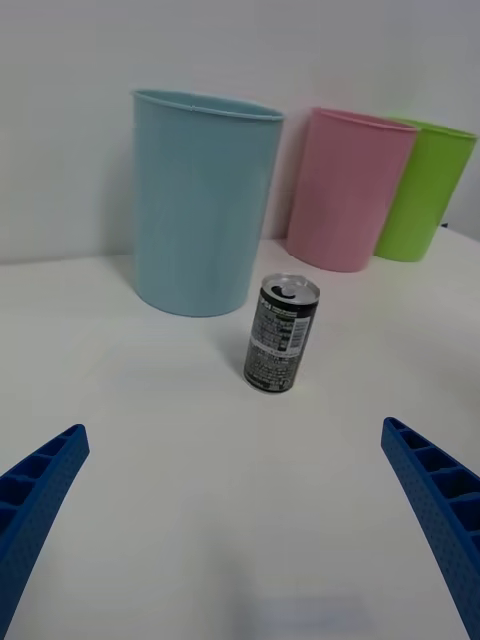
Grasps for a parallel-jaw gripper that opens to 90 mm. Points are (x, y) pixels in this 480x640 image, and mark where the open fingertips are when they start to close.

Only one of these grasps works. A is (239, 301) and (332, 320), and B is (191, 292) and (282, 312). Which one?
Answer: A

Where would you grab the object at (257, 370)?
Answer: [[245, 307], [323, 325]]

